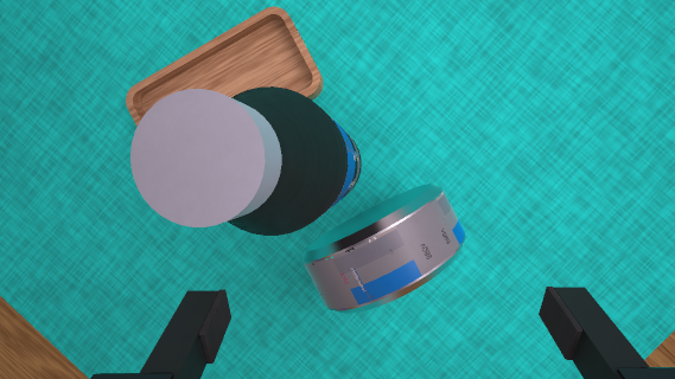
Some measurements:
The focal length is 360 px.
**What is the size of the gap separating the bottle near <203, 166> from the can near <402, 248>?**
14 millimetres

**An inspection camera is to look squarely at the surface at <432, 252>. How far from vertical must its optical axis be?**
30 degrees

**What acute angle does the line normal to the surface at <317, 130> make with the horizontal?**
22 degrees

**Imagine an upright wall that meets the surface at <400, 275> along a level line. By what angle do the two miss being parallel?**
84 degrees

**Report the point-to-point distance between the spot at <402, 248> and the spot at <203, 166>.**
101 millimetres

